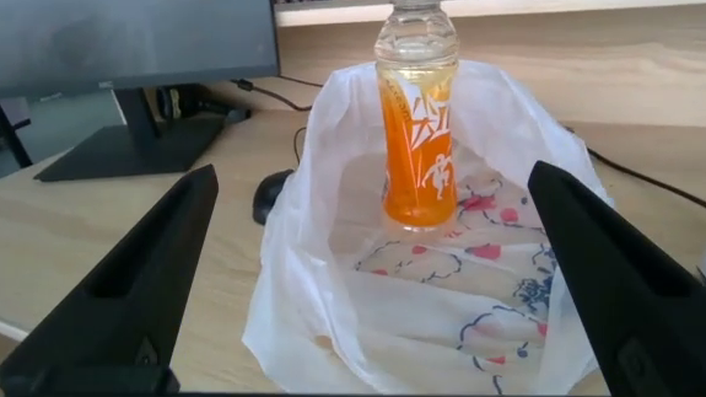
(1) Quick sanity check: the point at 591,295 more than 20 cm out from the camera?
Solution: no
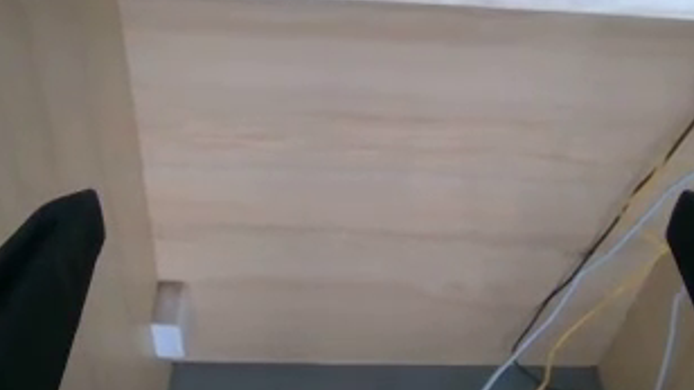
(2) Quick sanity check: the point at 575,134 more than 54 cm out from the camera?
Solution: yes
